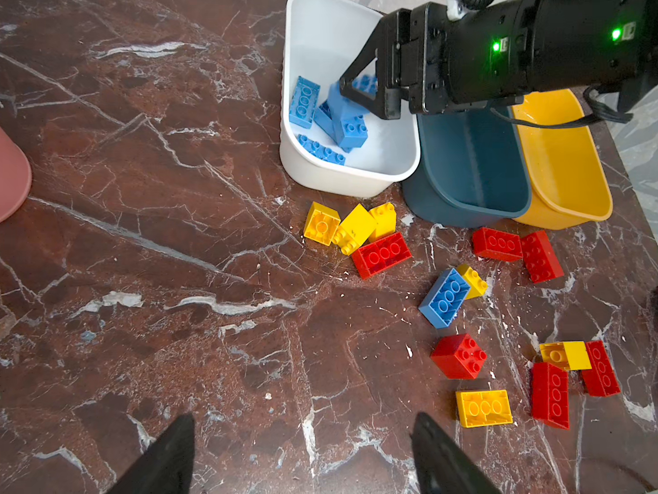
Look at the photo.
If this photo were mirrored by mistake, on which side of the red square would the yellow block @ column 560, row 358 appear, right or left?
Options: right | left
left
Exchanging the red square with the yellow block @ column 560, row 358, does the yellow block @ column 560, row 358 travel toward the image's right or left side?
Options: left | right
left
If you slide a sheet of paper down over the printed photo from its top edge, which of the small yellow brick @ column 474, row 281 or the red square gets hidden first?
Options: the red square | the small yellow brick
the small yellow brick
